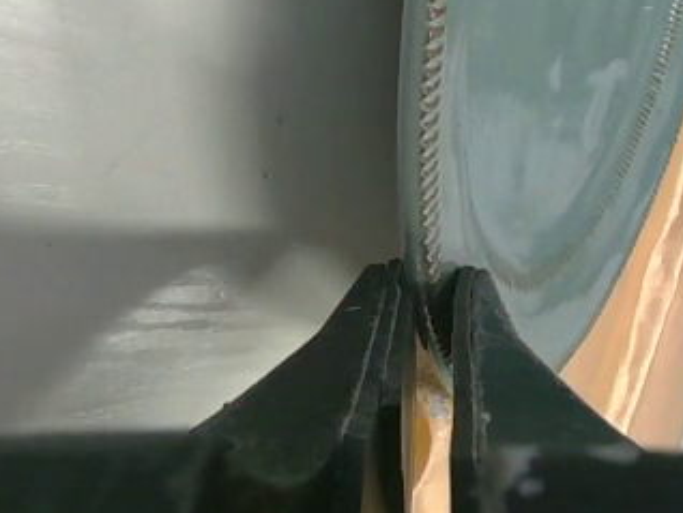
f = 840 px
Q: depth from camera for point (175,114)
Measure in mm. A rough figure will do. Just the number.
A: 126
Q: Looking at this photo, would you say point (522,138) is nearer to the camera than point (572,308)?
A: yep
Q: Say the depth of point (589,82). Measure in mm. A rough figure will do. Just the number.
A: 212
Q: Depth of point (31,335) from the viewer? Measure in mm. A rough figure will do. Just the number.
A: 120
